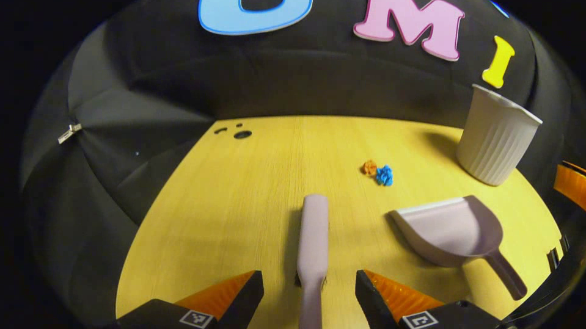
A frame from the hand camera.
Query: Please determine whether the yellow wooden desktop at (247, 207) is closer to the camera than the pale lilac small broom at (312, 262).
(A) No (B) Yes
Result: (A)
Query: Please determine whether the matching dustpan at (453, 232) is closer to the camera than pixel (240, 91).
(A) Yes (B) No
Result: (A)
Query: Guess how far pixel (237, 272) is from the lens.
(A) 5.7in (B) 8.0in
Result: (B)
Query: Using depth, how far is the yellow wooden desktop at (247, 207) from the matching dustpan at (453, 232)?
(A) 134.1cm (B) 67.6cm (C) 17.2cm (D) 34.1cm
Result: (D)
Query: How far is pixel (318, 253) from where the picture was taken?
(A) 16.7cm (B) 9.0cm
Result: (A)
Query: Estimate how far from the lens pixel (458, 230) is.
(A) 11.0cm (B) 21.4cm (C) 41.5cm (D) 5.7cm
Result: (B)
